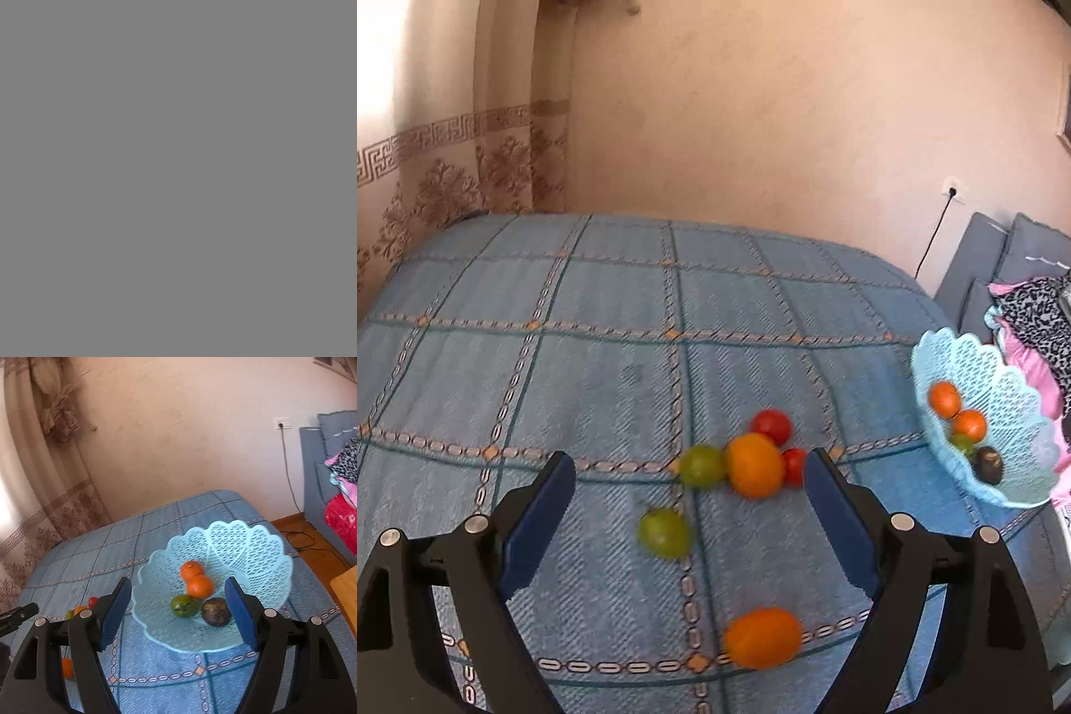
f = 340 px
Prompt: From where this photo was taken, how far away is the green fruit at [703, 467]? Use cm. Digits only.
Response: 19.4

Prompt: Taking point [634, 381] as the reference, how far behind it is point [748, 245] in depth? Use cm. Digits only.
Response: 22.4

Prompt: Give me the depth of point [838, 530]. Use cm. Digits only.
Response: 8.0

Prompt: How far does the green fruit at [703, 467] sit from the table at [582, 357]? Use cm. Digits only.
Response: 13.6

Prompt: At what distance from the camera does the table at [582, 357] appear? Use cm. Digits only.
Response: 25.8

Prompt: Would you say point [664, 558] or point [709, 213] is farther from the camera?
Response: point [709, 213]

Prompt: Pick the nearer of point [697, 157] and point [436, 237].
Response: point [436, 237]

